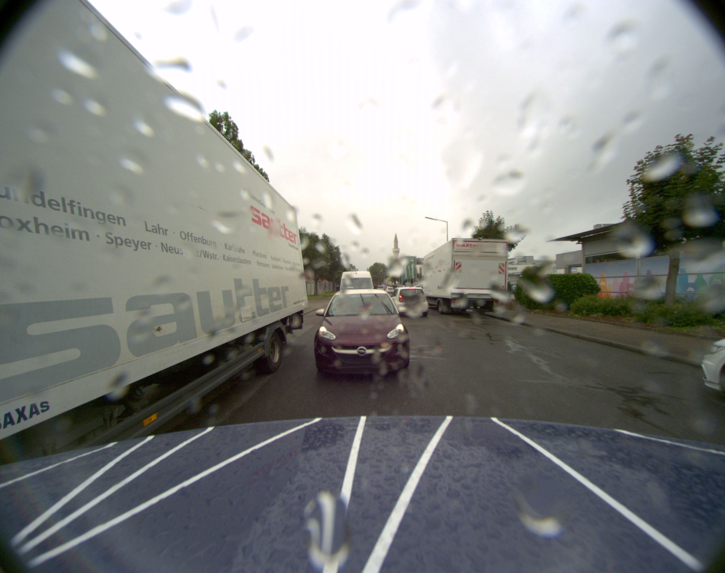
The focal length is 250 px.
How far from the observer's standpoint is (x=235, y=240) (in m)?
3.57

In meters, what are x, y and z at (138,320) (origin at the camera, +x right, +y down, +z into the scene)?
(-1.72, 0.24, 1.95)

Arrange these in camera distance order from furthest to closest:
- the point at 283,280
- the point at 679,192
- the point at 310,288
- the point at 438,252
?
the point at 310,288, the point at 438,252, the point at 679,192, the point at 283,280

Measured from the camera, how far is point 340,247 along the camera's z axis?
150 ft

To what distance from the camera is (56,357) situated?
56.2 inches

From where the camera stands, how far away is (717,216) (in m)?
8.10

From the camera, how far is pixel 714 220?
7999mm

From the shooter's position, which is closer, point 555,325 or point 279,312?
point 279,312

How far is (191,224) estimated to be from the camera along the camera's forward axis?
2.70 m

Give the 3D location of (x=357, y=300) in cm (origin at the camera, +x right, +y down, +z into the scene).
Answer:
(-15, 26, 566)

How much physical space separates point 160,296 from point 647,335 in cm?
1191

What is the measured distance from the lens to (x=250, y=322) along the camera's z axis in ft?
12.1

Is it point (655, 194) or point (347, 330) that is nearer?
point (347, 330)

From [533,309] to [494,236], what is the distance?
7.57 metres

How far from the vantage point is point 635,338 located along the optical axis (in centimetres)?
750

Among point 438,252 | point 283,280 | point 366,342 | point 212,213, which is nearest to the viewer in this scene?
point 212,213

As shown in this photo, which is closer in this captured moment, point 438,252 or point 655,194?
point 655,194

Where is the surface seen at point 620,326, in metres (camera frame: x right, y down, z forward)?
(9.08, 1.31, 9.00)

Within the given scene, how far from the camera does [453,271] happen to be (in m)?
11.6

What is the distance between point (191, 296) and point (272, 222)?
2907mm

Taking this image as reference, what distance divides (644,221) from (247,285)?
13.3 meters

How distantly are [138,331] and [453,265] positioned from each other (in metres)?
11.4

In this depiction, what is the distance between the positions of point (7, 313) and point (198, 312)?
4.58ft
